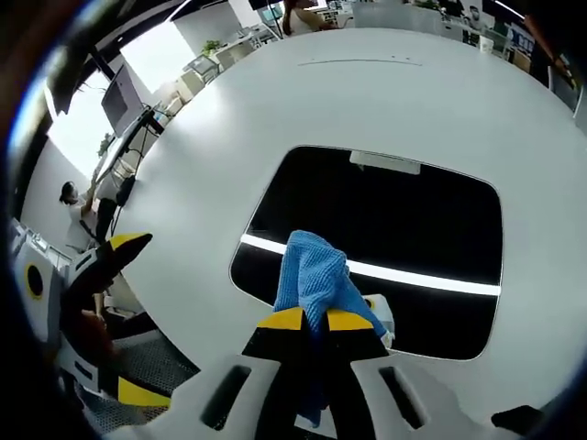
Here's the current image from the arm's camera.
- Where along the depth axis is the spot at pixel 276,198, counting from the camera?
- about 7.3in
- Tell me the distance between the blue microfibre cleaning cloth @ 316,275 and the spot at pixel 234,287.
- about 3.8in
- the spot at pixel 380,103 vs the blue microfibre cleaning cloth @ 316,275, which is further away
- the spot at pixel 380,103
- Compute the depth of the spot at pixel 319,335 in camera coordinates.
- about 3.5in
